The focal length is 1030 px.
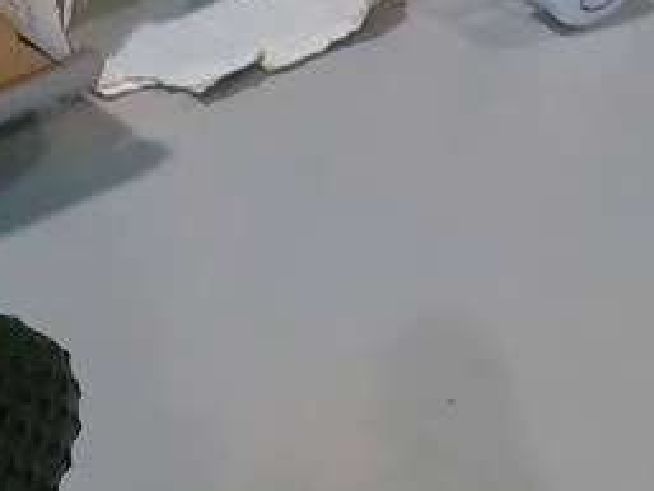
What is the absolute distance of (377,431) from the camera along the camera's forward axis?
0.581 feet

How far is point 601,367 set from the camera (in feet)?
0.602

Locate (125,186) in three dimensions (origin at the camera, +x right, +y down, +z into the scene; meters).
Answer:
(-0.046, -0.013, 0.234)

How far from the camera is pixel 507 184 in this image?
225mm

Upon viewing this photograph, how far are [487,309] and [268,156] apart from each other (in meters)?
0.069

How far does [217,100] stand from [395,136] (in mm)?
47

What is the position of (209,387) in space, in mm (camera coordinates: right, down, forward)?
(-21, 26, 186)

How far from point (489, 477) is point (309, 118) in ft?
0.360

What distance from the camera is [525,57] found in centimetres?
26.0

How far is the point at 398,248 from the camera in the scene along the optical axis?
21.0 cm

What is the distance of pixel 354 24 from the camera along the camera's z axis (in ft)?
0.880

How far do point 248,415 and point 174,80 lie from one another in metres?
0.107

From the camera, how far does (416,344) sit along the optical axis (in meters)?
0.191

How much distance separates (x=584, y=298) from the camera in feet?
0.641

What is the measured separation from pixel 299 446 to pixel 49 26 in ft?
0.416

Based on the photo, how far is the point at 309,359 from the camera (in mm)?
189

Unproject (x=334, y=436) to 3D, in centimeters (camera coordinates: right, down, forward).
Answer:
(0.1, 3.3, 17.7)
